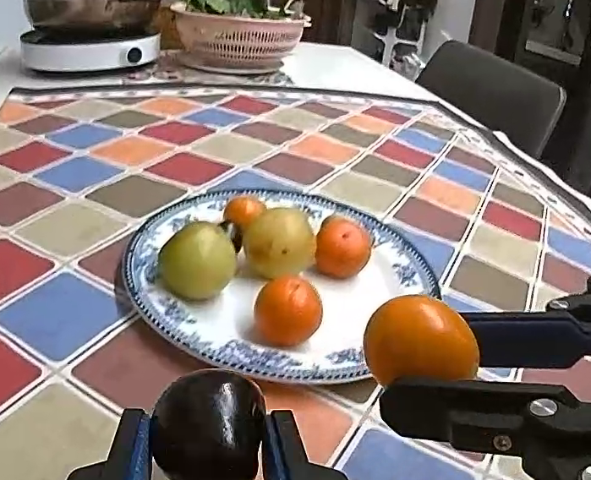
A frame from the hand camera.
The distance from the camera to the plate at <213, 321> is 30.5 cm.
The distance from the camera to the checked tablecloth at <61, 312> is 29.6 cm.
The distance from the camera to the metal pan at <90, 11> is 72.2 cm.
